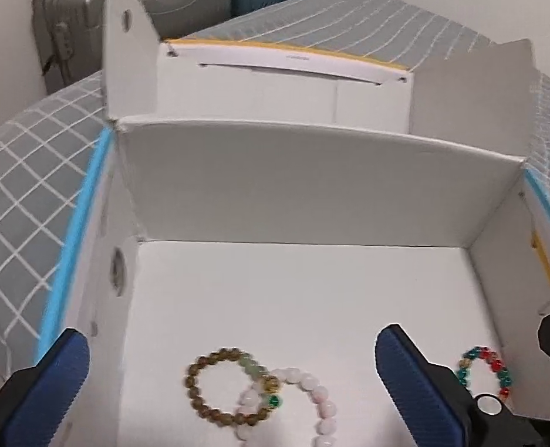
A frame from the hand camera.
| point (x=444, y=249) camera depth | 33.8 centimeters |
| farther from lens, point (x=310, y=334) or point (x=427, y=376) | Point (x=310, y=334) |
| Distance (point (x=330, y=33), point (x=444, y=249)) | 65.0 centimeters |
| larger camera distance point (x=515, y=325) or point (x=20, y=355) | Point (x=515, y=325) |
